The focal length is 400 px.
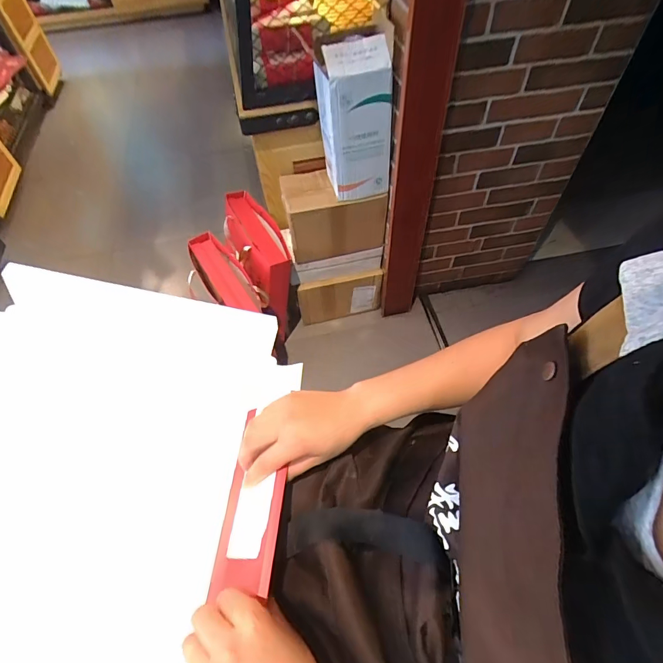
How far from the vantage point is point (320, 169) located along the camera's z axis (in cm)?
111.8

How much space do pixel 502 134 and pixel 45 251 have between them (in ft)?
6.864

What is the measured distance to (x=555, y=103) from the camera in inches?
36.80

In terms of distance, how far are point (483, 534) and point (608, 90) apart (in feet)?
3.801

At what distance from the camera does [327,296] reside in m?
1.283

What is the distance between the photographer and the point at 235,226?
3.740ft

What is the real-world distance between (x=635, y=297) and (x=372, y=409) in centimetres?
26.9

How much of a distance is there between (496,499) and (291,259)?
95.7cm

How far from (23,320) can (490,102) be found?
94.9 centimetres

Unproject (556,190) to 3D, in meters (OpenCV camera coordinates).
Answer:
(0.649, -0.407, 1.160)

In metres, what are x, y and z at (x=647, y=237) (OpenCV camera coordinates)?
(1.352, -0.403, 1.720)

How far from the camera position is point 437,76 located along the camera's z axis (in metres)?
0.823

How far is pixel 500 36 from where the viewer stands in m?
0.781

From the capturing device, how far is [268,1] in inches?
44.31

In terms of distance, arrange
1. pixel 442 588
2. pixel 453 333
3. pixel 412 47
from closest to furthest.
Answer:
pixel 442 588 → pixel 412 47 → pixel 453 333

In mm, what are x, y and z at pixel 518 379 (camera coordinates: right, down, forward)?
(129, 33, 277)

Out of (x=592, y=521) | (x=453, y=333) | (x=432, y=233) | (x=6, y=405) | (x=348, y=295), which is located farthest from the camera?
(x=453, y=333)

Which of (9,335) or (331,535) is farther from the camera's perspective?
(9,335)

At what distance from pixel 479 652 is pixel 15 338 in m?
0.526

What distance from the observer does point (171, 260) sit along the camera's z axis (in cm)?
170.5

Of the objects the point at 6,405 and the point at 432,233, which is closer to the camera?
the point at 6,405

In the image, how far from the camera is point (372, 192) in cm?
101.7

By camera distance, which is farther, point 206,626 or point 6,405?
point 6,405
